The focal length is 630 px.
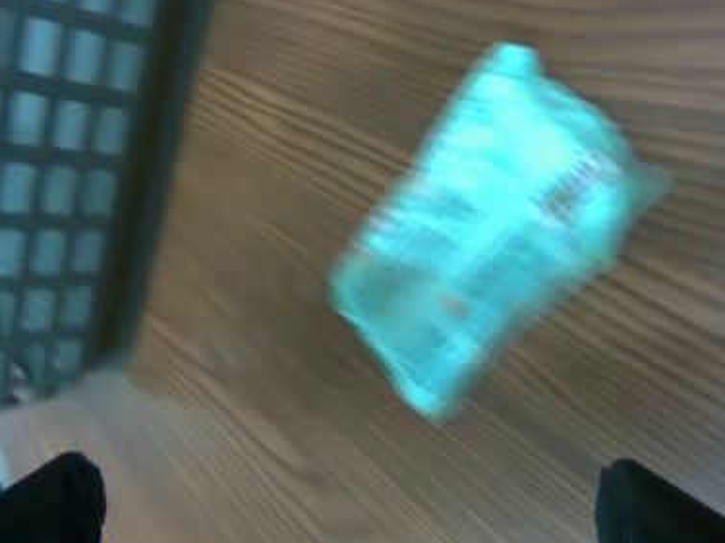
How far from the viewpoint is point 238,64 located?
35.3cm

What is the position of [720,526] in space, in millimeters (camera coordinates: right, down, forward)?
(40, 29, 71)

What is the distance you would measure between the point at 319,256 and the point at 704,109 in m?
0.178

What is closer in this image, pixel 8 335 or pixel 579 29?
pixel 579 29

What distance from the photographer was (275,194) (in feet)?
1.090

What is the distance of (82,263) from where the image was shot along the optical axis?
0.386m

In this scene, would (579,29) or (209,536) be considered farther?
(209,536)

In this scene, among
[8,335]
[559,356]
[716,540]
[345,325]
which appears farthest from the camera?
[8,335]

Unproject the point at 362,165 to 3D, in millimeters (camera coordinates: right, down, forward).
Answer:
(0, -49, 290)

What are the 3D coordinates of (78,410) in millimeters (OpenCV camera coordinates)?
(-223, 109, 492)

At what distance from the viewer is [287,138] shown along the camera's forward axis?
1.070 feet

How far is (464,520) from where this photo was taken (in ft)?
0.833

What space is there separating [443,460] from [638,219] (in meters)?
0.124

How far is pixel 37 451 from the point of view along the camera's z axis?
1.801ft

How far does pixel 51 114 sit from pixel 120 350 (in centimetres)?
18.3

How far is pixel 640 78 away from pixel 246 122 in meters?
0.213

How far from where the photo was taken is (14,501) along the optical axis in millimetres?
75

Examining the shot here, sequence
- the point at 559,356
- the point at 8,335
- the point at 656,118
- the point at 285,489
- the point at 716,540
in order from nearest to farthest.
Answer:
the point at 716,540
the point at 656,118
the point at 559,356
the point at 285,489
the point at 8,335

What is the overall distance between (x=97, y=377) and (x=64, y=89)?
230 millimetres

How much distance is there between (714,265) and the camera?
0.632ft

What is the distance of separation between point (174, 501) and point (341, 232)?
0.726 ft

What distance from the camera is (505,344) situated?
241 millimetres

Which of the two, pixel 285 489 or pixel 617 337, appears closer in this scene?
pixel 617 337
